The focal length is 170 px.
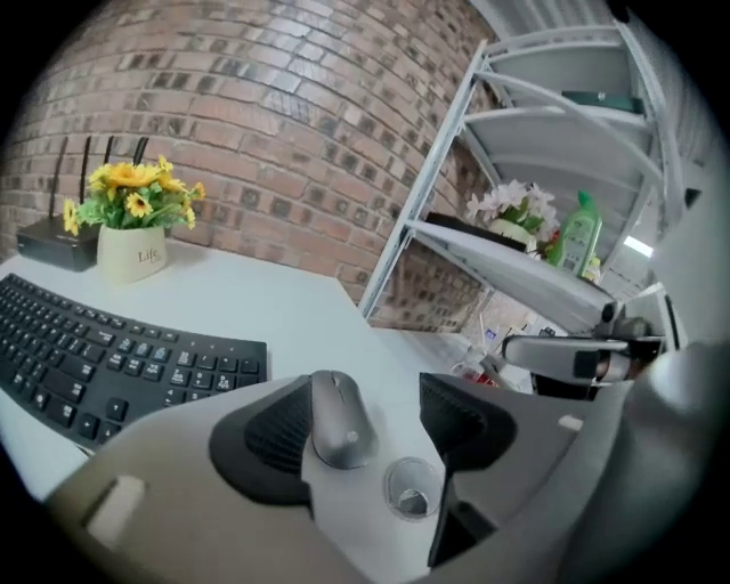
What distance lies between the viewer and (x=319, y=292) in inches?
15.91

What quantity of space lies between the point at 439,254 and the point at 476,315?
2.325 feet

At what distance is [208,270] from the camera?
0.868 ft

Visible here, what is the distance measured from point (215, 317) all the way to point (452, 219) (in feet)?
1.815

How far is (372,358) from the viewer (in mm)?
271

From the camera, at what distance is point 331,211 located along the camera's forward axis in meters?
0.443

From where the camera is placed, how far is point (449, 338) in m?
0.938

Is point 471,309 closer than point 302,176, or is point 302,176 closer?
point 302,176

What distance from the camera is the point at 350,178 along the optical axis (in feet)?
1.378

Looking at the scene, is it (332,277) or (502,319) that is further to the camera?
(502,319)

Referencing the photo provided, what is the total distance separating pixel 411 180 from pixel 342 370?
0.570 metres

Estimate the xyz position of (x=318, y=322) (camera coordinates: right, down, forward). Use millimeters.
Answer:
(-83, 56, 298)

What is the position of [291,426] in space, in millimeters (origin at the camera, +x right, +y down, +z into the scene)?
(-34, 63, 64)

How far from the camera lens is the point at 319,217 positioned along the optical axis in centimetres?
43.7

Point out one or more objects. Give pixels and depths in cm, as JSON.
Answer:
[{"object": "mouse", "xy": [340, 421], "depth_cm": 12.5}]

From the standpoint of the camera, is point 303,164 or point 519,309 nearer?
point 303,164

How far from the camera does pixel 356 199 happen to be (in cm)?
45.5

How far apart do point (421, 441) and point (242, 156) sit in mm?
619
